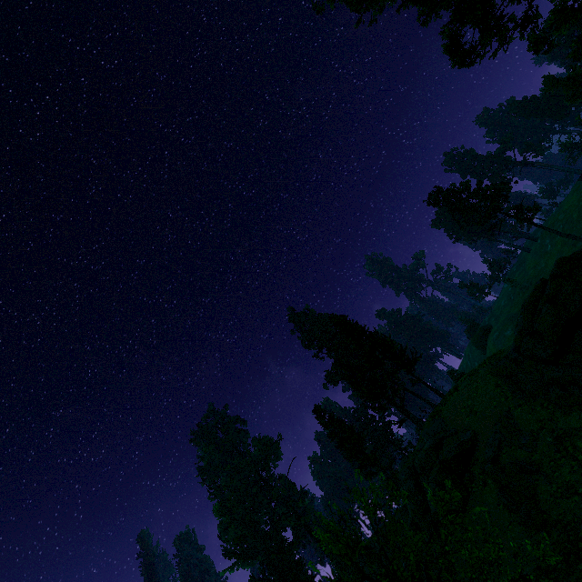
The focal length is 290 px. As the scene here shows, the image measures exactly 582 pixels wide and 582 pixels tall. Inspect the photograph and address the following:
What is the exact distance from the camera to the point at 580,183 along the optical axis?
55688 mm

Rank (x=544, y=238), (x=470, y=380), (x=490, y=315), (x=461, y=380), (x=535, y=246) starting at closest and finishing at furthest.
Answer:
(x=470, y=380), (x=461, y=380), (x=544, y=238), (x=535, y=246), (x=490, y=315)

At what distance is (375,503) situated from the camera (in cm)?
979

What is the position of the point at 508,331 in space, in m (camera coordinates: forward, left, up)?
(56.03, -41.94, -7.79)

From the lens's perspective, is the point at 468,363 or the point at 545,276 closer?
the point at 545,276

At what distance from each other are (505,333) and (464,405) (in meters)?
42.6

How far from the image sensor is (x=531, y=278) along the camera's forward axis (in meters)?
58.8

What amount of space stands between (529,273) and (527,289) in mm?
4897

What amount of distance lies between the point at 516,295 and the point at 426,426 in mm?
51907

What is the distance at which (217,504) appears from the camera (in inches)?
2477

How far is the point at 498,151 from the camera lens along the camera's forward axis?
261 ft

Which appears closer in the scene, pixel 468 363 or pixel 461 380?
pixel 461 380

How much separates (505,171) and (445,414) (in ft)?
266

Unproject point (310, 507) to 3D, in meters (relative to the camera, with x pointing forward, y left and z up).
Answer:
(61.94, -4.16, -46.16)

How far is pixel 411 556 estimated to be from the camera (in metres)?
8.62

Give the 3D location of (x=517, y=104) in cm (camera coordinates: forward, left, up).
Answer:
(7744, -6038, 4973)

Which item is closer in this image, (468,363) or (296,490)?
(296,490)

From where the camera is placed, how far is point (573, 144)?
226 ft

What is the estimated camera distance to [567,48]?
72938 millimetres

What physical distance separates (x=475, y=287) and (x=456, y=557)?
2777 inches

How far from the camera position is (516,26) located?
67.7ft

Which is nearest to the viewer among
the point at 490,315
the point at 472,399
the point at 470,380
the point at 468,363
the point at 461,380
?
the point at 472,399

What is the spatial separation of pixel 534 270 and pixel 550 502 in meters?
57.8
